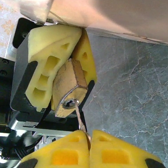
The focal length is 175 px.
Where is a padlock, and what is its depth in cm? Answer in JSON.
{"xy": [70, 88], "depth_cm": 10.1}
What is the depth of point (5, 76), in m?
0.15
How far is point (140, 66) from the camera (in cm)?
16.1
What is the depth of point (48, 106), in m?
0.14
